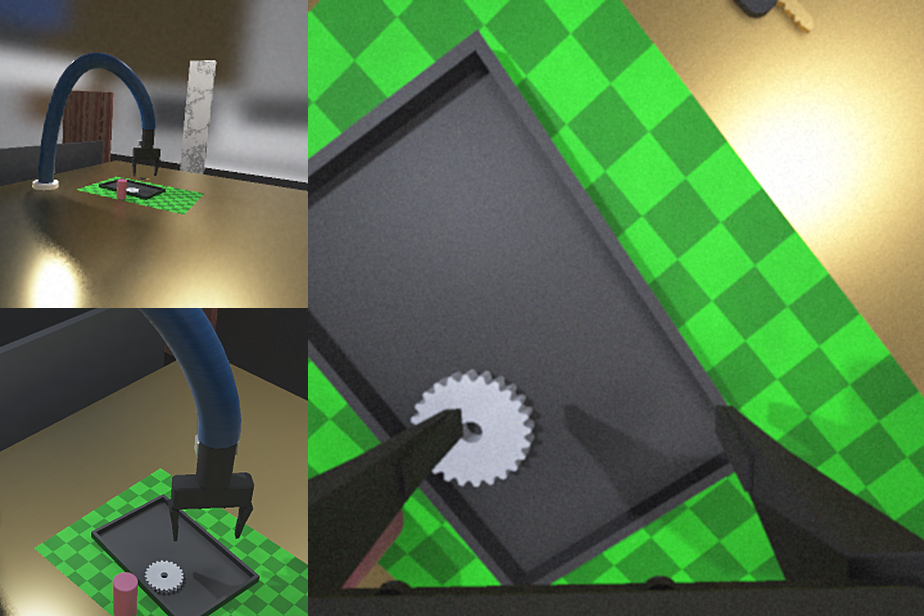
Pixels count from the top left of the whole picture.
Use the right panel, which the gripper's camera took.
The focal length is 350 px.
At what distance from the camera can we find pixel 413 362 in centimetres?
17.4

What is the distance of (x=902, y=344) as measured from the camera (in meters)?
0.17

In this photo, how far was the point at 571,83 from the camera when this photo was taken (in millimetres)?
155

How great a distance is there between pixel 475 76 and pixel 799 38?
142mm

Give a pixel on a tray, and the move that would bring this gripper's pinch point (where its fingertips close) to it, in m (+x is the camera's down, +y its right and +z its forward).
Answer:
(497, 289), offset (-0.047, -0.047, 0.048)

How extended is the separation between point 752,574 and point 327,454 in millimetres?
233

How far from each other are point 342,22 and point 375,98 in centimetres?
3.2

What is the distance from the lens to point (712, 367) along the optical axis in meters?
0.17

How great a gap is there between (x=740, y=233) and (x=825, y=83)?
0.245 feet

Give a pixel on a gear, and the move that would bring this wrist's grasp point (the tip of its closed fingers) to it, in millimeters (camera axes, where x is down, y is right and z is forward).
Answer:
[496, 423], offset (17, -48, 50)

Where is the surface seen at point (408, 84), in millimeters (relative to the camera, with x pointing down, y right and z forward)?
(-90, -83, 145)

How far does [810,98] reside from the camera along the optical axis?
0.15 m

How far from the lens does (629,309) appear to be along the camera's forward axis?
166 mm

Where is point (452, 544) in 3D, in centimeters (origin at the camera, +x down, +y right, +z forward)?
(12.7, -8.7, 19.1)

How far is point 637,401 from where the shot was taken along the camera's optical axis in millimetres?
173

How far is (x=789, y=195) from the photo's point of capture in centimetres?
15.9
